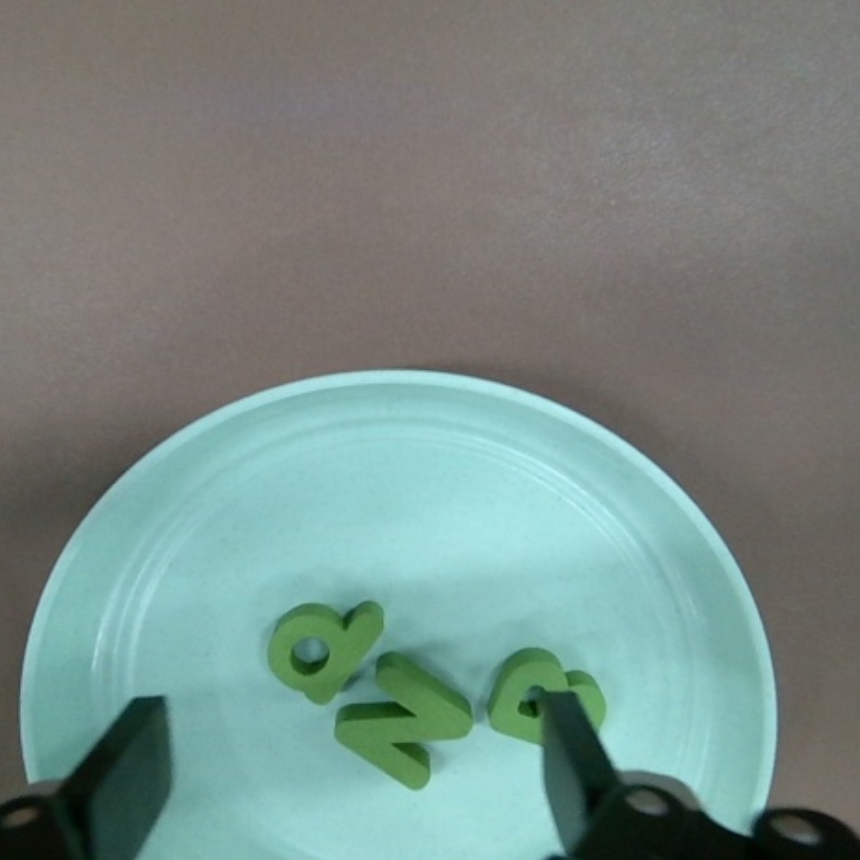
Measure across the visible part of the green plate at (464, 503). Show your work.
Real span ≈ 18.6 cm
Edges: (32, 631), (762, 631)
Apparent span = 762 - 32 = 730 px
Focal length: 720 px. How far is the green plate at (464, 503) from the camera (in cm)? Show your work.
Distance = focal length · real span / apparent span = 720 · 18.6 / 730 = 18.3 cm
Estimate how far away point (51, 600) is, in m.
0.183
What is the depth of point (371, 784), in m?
0.215
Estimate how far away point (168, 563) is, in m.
0.199
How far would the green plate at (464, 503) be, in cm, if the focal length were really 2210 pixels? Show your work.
Distance = focal length · real span / apparent span = 2210 · 18.6 / 730 = 56.3 cm
